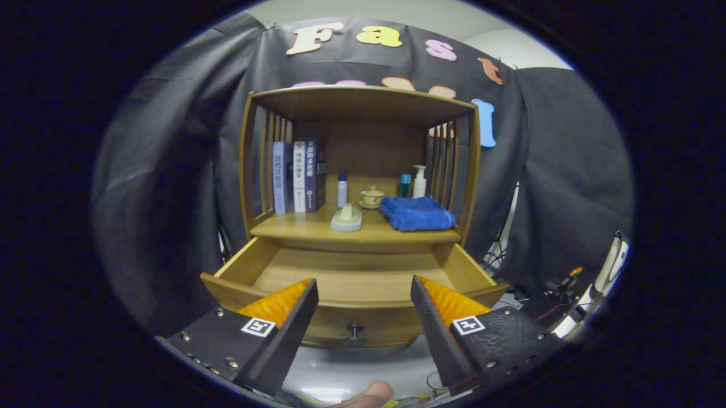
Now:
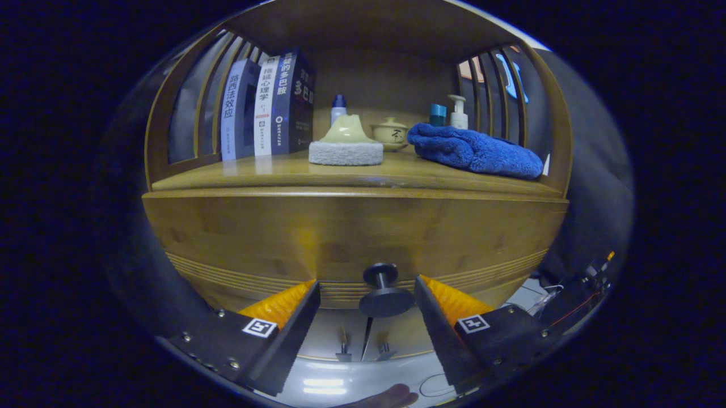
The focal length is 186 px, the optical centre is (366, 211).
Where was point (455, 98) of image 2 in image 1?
[417, 168]
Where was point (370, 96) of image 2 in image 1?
[362, 166]
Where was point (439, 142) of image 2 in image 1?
[389, 213]
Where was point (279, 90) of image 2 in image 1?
[308, 173]
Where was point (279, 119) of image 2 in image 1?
[309, 192]
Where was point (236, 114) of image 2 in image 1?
[283, 186]
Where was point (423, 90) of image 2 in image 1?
[400, 158]
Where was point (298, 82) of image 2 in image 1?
[318, 164]
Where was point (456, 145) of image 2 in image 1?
[394, 217]
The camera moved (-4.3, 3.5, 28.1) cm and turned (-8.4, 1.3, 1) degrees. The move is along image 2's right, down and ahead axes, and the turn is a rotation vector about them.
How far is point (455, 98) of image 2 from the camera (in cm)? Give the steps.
Match in image 1: (417, 168)
Lens distortion: too large to triangulate
Depth ≈ 32.9 cm
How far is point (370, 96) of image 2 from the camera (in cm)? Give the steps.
Match in image 1: (362, 166)
Lens distortion: too large to triangulate
Depth ≈ 38.8 cm
